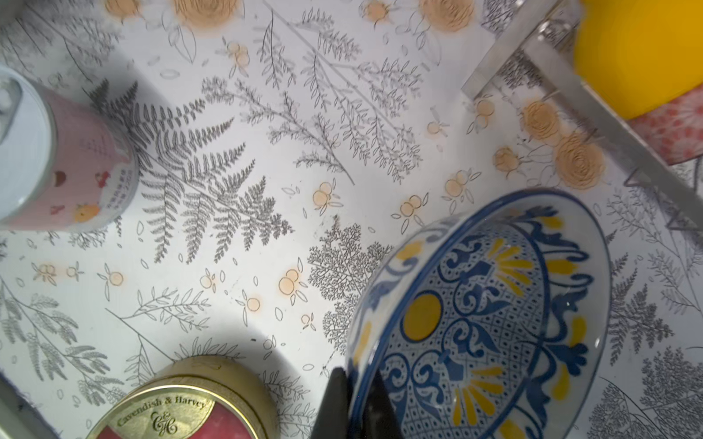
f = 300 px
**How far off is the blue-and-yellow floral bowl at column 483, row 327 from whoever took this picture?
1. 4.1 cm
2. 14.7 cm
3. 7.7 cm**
2

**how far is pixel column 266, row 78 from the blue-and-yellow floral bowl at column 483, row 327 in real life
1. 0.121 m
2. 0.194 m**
2

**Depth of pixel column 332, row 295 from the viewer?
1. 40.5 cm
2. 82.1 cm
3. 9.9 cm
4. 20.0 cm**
4

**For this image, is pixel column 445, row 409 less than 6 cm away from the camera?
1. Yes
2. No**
2

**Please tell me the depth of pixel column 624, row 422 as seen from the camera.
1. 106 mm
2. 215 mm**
2

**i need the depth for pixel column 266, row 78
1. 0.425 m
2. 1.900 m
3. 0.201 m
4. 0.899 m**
3

